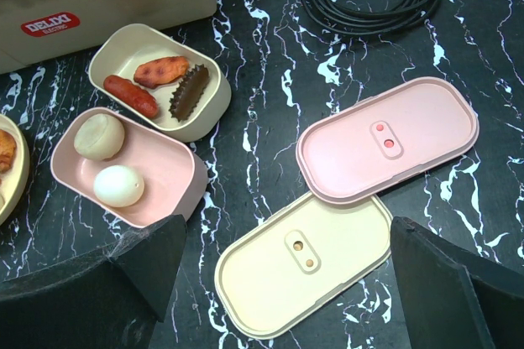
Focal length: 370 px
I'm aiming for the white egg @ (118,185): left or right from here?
left
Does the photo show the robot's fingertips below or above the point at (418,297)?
Above.
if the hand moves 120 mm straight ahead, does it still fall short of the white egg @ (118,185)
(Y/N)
Y.
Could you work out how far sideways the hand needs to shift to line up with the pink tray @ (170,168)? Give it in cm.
14.7 to the left
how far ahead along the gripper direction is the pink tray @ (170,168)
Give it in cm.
20.7
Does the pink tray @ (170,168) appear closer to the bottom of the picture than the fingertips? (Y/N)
N.
